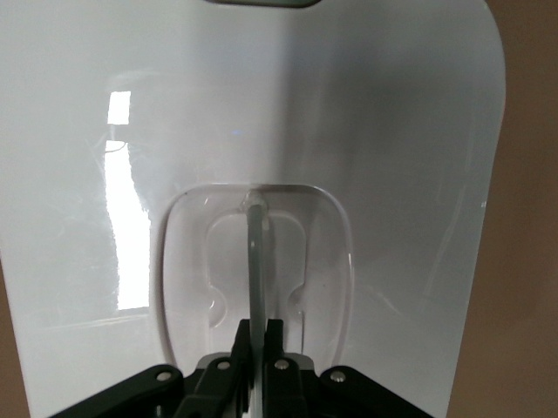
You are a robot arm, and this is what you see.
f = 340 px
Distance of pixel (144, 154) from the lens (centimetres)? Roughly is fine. Approx. 19 centimetres
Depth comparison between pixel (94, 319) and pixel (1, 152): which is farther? Pixel (94, 319)
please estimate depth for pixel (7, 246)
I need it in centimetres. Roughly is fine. Approx. 19 centimetres
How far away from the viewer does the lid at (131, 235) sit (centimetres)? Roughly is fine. Approx. 20 centimetres
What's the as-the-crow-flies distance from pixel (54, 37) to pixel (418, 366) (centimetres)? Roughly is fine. Approx. 30 centimetres
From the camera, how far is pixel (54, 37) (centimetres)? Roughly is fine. Approx. 17 centimetres
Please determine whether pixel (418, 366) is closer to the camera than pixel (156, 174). No
